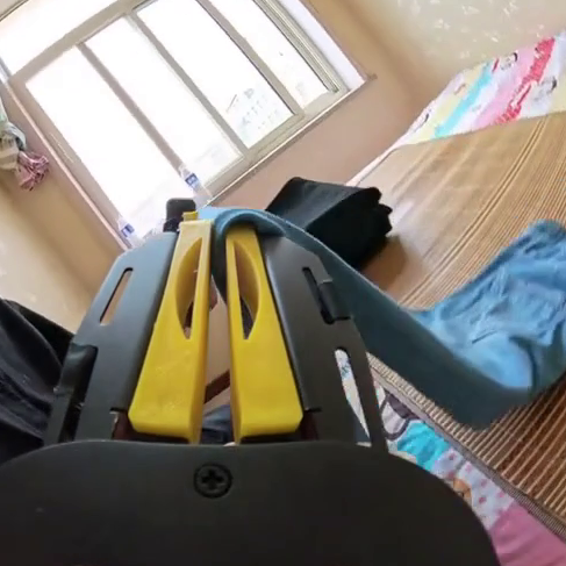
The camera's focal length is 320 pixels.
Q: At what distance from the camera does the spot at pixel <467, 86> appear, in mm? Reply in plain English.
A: Looking through the camera, the spot at pixel <467, 86> is about 1463 millimeters away.
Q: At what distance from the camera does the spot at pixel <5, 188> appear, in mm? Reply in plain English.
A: Looking through the camera, the spot at pixel <5, 188> is about 1497 millimeters away.
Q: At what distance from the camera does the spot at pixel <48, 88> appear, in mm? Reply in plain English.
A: Looking through the camera, the spot at pixel <48, 88> is about 1639 millimeters away.
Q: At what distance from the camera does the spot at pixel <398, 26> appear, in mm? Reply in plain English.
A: Looking through the camera, the spot at pixel <398, 26> is about 1812 millimeters away.
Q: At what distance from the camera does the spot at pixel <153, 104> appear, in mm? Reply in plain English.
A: Looking through the camera, the spot at pixel <153, 104> is about 1914 millimeters away.
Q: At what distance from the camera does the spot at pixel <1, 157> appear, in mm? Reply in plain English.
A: Looking through the camera, the spot at pixel <1, 157> is about 1384 millimeters away.
